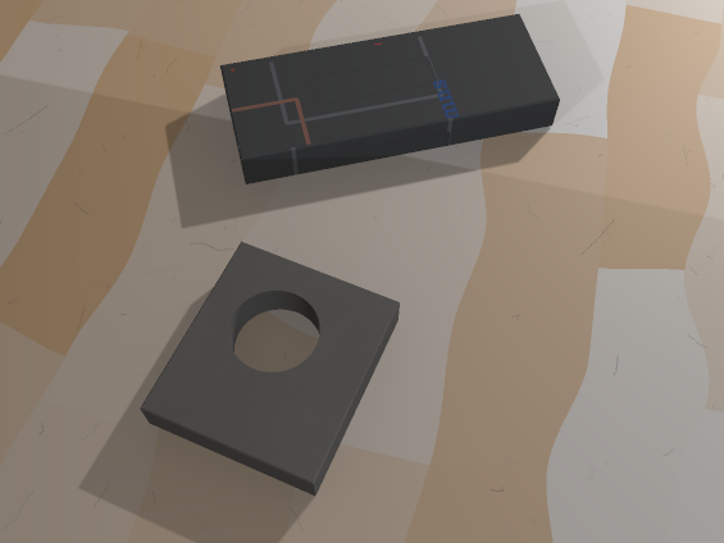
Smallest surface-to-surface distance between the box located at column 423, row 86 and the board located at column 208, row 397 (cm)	3.7
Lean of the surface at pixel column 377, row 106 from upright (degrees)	90
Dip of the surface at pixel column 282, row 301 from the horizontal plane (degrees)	90
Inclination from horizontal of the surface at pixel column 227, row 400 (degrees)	0
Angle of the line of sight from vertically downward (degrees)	30
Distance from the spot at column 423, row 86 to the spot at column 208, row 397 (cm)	16.1
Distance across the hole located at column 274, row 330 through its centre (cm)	3.3
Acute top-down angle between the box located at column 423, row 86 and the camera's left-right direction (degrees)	14
